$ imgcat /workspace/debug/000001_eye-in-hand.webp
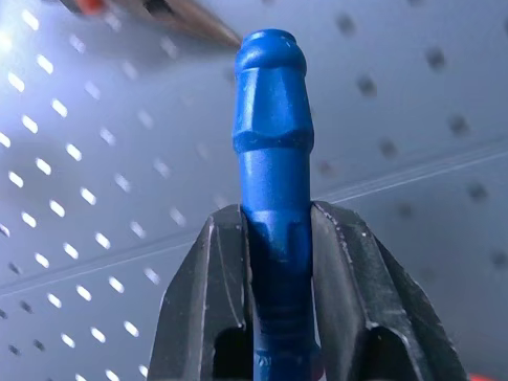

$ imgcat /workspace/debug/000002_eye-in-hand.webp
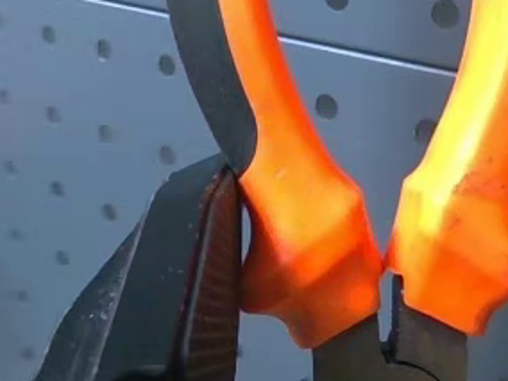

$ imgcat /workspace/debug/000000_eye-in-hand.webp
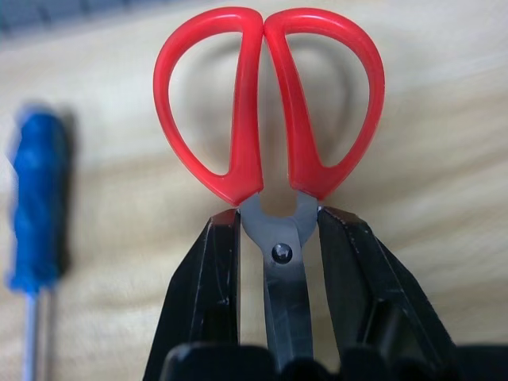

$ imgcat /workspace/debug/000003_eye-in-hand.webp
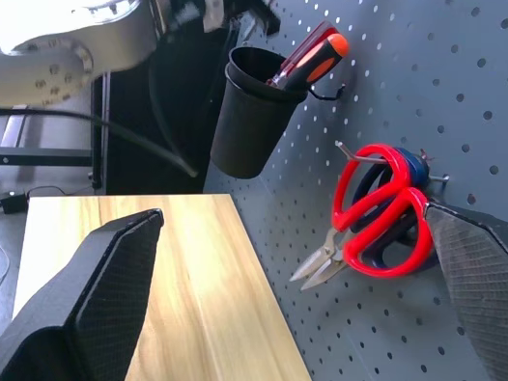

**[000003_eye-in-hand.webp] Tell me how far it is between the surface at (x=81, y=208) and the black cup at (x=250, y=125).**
299 millimetres.

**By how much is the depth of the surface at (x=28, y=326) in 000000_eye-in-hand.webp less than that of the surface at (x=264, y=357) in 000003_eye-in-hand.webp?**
285 millimetres.

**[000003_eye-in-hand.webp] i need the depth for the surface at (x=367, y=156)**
272 millimetres.

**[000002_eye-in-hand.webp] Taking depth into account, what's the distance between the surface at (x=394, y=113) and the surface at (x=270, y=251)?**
71 millimetres.

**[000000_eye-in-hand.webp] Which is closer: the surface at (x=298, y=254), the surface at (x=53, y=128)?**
The surface at (x=298, y=254).

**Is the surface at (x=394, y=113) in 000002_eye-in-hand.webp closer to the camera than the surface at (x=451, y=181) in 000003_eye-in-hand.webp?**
Yep.

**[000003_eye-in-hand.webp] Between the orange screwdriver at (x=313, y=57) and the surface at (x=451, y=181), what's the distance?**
157 millimetres.

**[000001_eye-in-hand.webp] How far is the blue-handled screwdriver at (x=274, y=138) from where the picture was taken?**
95 millimetres.

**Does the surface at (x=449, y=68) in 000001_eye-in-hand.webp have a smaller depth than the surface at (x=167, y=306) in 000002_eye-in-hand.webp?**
Nope.

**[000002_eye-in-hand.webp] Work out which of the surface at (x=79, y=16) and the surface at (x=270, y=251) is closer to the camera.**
The surface at (x=270, y=251).

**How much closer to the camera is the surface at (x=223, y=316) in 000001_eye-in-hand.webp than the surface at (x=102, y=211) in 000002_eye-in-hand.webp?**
154 millimetres.

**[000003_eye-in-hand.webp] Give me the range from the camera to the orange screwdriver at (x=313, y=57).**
327 millimetres.

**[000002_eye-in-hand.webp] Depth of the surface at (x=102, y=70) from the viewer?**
198 millimetres.

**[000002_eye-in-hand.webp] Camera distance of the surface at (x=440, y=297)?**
87 millimetres.

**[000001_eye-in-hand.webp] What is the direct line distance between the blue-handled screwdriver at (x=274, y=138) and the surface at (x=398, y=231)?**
99 millimetres.

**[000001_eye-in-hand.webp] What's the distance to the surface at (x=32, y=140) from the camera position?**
209 millimetres.

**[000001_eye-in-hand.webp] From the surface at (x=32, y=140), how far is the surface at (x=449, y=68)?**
197 millimetres.

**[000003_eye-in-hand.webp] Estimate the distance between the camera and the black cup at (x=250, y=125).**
356 millimetres.

